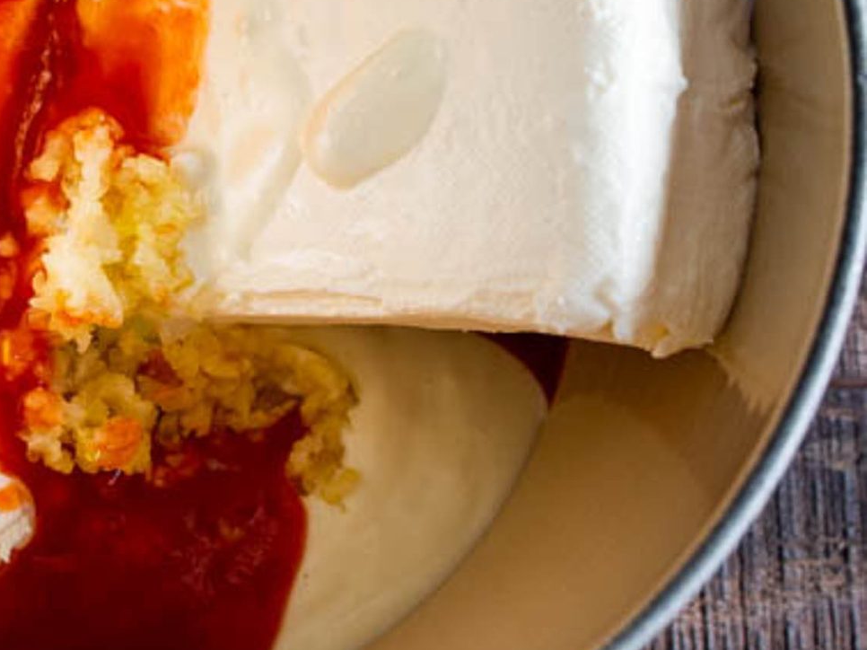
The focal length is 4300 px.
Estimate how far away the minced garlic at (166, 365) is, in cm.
56.7
